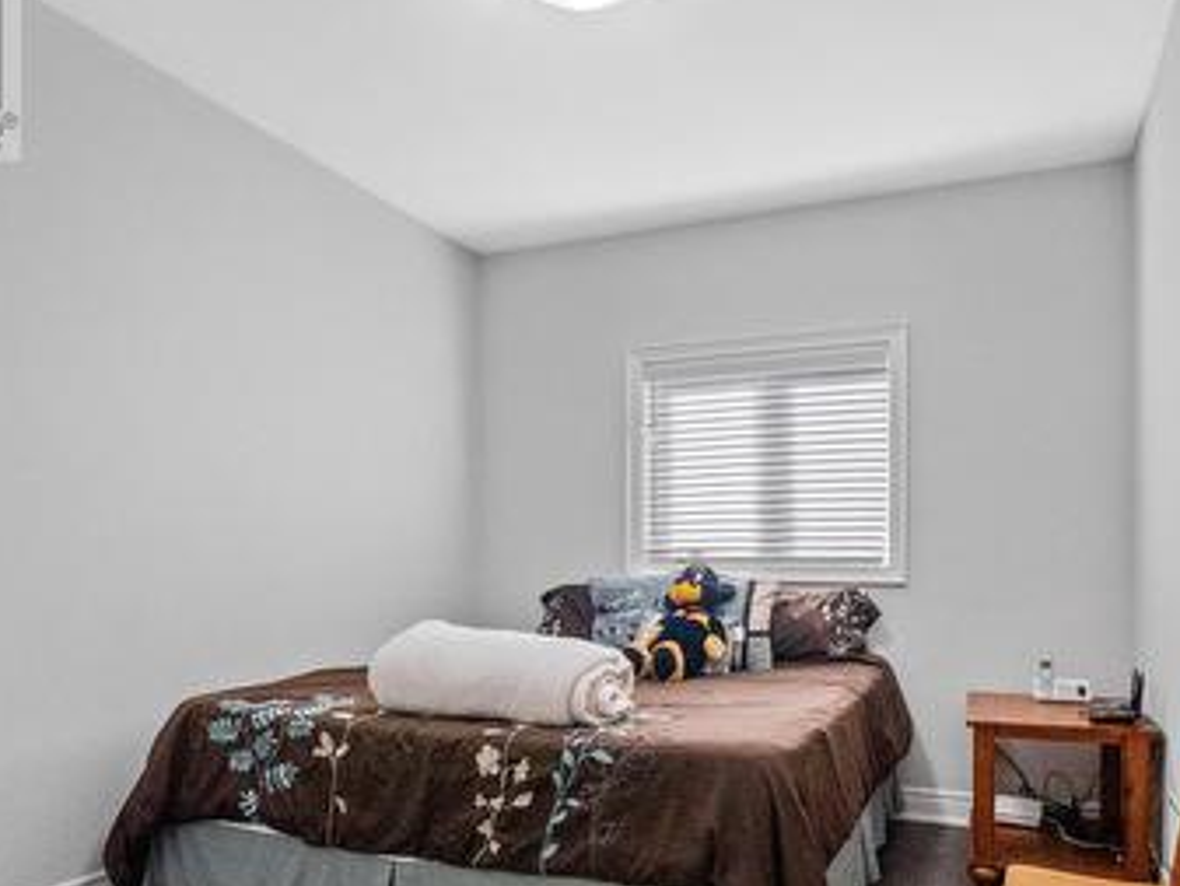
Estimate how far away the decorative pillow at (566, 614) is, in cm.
375.6
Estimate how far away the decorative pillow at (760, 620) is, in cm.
346.1
